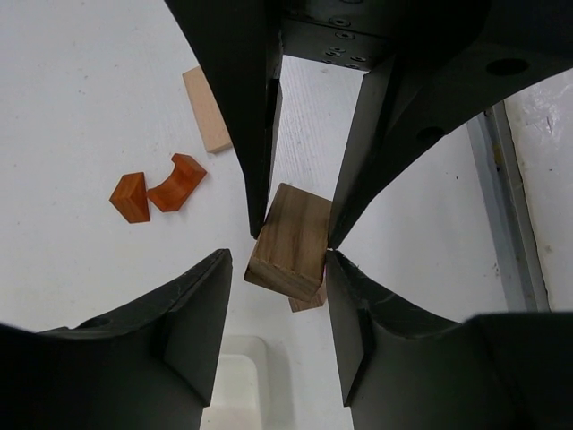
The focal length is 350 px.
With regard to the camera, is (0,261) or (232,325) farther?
(0,261)

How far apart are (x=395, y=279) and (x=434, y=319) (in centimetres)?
28.7

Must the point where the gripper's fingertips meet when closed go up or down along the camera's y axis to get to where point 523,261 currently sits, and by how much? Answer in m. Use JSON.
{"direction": "down", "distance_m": 0.022}

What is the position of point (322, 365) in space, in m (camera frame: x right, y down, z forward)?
(0.036, 0.157, 0.376)

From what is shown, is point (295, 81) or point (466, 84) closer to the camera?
point (466, 84)

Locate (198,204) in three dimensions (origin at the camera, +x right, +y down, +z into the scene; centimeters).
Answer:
(-10.2, -1.7, 39.6)

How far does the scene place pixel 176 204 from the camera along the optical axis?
389 millimetres

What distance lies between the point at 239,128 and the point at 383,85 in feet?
0.152

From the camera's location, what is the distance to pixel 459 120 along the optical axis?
93 millimetres

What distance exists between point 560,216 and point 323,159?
0.220 meters

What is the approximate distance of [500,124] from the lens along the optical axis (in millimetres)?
318

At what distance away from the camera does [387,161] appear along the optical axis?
0.369ft

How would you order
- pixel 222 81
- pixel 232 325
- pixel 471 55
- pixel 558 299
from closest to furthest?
pixel 471 55 < pixel 222 81 < pixel 558 299 < pixel 232 325

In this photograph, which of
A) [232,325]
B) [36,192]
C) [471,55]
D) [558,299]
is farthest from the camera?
[36,192]

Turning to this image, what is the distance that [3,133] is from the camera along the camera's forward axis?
1.488 ft

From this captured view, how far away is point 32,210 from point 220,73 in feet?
1.582

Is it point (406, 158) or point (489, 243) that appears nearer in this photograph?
point (406, 158)

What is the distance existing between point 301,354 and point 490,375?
0.372 m

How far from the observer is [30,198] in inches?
17.77

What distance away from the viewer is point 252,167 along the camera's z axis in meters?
0.122

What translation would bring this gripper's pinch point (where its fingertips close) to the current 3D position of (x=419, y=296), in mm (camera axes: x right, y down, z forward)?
(135, 59, 197)

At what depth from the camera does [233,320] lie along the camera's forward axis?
397 mm

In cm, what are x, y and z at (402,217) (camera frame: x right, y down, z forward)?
(11.2, -0.3, 34.5)

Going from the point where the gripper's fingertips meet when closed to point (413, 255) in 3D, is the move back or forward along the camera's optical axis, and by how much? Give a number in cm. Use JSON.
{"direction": "forward", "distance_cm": 19.6}

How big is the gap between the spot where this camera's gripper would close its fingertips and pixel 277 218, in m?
0.020

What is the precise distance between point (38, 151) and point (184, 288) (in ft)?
1.516

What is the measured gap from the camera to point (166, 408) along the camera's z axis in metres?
0.078
